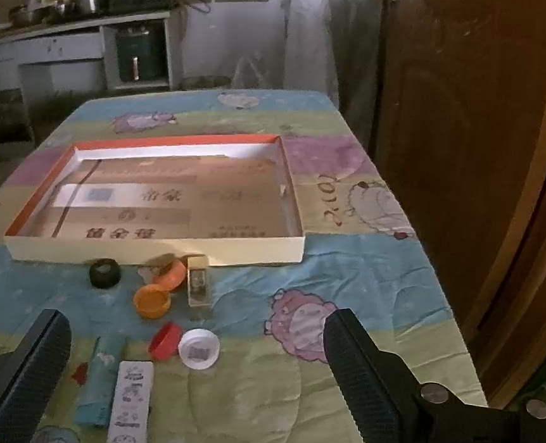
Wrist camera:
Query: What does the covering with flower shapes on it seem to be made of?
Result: Fabric or a cloth-like sheet
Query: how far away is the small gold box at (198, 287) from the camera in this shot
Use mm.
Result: Roughly 316 millimetres.
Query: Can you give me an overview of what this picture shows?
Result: A table with a colourful flowered cover holds a shallow, open tray and a scatter of small caps and blocks in front of it. Two dark gripper fingers reach in from the bottom of the picture. Behind the table are some household items, and a brown door-like panel stands on the right.
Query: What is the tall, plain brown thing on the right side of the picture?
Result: It looks like a door or wooden panel
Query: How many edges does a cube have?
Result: Twelve
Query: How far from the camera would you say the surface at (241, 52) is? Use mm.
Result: Roughly 2159 millimetres.
